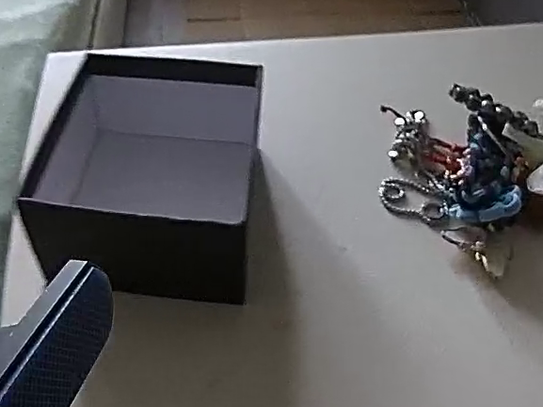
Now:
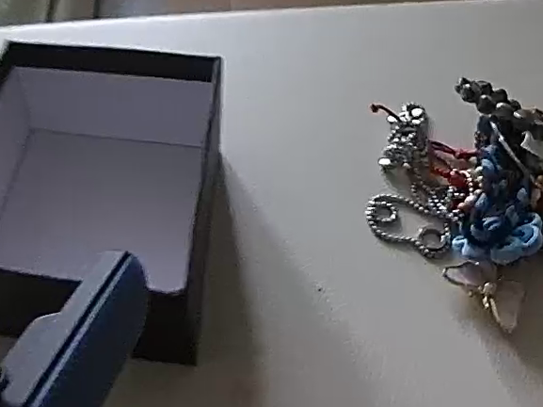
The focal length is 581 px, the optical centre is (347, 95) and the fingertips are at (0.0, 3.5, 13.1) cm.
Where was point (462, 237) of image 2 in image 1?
[456, 205]
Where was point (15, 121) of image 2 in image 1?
[88, 121]
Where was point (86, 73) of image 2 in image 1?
[149, 80]
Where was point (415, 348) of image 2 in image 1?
[421, 291]
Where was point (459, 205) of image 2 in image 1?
[453, 181]
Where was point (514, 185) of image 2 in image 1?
[497, 164]
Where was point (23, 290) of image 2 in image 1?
[122, 229]
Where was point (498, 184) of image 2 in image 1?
[483, 161]
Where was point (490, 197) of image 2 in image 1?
[477, 170]
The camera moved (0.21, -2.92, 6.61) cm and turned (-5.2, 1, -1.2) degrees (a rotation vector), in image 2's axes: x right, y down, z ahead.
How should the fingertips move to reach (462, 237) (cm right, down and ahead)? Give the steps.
In image 1: (456, 205)
Lens distortion: small
With the camera's turn undone = (456, 205) rotated by (5.2, -1, 1.2) degrees = (442, 153)
Parallax in y = 153 - 237 = -84 px
Pixels from centre = 153 - 95 = 58 px
Depth = (focal length * move down - pixels from centre * move ahead) / parallax = (581 * (-2.92) - 58 * 6.61) / (-84) = (-1696.52 - 383.38) / (-84) = -2079.9 / (-84) = 24.8 cm
Right of the camera ~ 5.1 cm
Down from the camera ~ 6.3 cm
From the fingertips = (right, down, depth) - fingertips = (5.1, 6.3, 24.8) - (0.0, 3.5, 13.1) = (5.1, 2.8, 11.7) cm
Between the fingers? no
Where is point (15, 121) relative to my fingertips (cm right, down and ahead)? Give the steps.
In image 1: (88, 121)
Lens distortion: too large to triangulate
Depth by eye ~ 24.1 cm
Right of the camera ~ -15.6 cm
Down from the camera ~ 1.2 cm
From the fingertips = (right, down, depth) - fingertips = (-15.6, 1.2, 24.1) - (0.0, 3.5, 13.1) = (-15.6, -2.3, 11.0) cm
Between the fingers? no
